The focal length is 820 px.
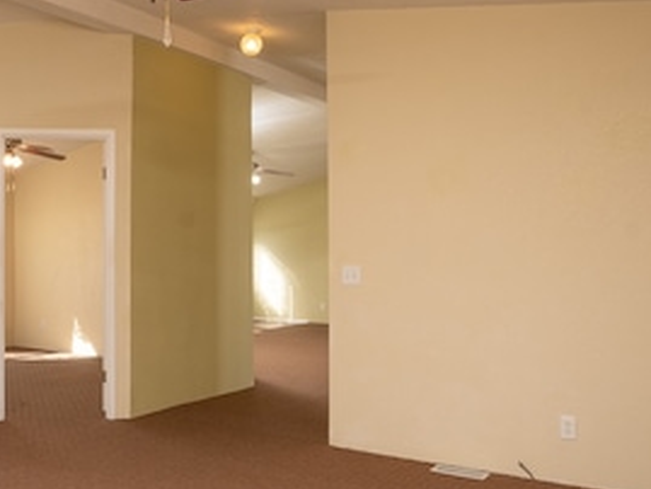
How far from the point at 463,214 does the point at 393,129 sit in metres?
0.65

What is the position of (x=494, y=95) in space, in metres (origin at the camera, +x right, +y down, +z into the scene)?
(0.92, -0.85, 4.98)

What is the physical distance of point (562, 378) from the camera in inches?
192

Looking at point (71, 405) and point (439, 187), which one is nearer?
point (439, 187)

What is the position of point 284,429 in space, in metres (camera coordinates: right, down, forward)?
(-0.30, 1.26, 5.68)

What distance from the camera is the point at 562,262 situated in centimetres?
486

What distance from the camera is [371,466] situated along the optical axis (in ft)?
16.0

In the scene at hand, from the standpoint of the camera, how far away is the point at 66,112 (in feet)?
18.1

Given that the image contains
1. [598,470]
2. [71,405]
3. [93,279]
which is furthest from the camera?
[93,279]

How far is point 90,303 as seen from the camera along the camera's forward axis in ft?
30.0

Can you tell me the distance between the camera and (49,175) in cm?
952

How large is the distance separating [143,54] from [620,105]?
3050 millimetres

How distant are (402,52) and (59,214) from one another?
565 cm

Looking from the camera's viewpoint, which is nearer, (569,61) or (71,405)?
(569,61)

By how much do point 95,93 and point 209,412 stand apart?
2.48m

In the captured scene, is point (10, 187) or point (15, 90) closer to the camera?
point (15, 90)

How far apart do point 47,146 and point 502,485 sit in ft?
20.3

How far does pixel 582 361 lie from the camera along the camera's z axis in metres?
4.84

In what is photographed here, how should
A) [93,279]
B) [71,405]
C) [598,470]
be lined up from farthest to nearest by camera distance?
[93,279]
[71,405]
[598,470]

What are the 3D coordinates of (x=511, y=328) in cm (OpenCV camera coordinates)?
(100, 47, 495)

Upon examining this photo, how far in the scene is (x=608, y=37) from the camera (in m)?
4.83

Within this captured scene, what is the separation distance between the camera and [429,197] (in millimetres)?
5080

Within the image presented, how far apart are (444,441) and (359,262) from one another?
3.78 feet
